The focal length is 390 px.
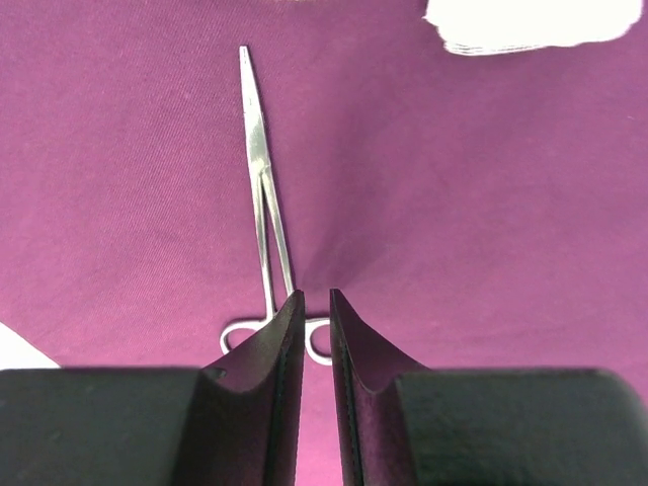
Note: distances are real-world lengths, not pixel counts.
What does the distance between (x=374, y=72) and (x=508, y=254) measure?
3.30 inches

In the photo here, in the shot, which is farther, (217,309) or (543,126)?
(217,309)

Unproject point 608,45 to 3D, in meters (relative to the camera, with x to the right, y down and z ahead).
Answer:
(0.082, -0.056, 0.110)

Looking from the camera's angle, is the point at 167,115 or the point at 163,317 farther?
the point at 163,317

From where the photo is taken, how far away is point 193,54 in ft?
0.364

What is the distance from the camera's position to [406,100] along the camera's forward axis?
11.8 cm

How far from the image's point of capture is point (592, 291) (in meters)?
0.155

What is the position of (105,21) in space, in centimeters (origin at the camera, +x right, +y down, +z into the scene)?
(-5.9, -6.0, 10.6)

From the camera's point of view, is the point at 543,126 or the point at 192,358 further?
the point at 192,358

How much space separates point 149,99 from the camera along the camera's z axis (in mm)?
117

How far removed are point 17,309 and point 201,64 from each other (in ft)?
0.421

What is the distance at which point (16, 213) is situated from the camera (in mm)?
136

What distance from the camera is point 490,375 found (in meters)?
0.033

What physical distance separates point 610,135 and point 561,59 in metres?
0.032

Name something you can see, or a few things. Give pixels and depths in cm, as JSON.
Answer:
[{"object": "forceps", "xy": [258, 153], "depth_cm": 12.4}]

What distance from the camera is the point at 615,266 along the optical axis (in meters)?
0.149

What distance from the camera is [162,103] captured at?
118 mm

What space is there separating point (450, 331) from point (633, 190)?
0.083m
